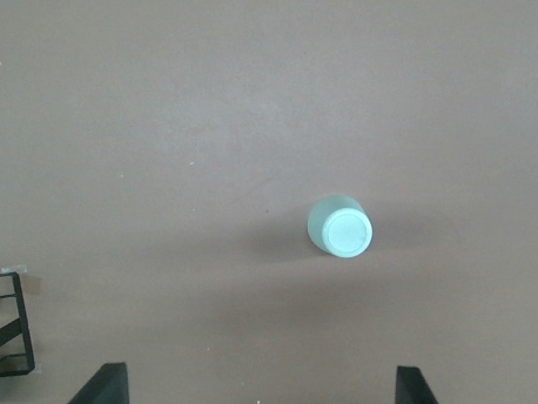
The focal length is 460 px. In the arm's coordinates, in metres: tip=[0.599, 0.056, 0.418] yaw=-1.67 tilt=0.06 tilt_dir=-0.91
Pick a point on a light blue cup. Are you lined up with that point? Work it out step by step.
Light blue cup: at (338, 227)
Where the gripper would land: (270, 234)
Gap right in the picture ≈ 0.076 m
Gap up in the picture ≈ 0.018 m
Picture right, in the arm's axes = (cos(yaw), sin(yaw)) = (cos(-1.67), sin(-1.67)) = (-0.099, -0.995)
Picture up, in the arm's axes = (-sin(yaw), cos(yaw)) = (0.995, -0.099)
Move = gap right × picture right + gap up × picture up = 0.076 × (-0.099, -0.995) + 0.018 × (0.995, -0.099) = (0.010, -0.077) m
Target = tip + move = (0.599, 0.056) + (0.010, -0.077) = (0.609, -0.021) m
Length of the move = √(0.010² + (-0.077)²) = 0.078 m
Lined up (within 0.02 m)? 0.078 ≥ 0.02, so no
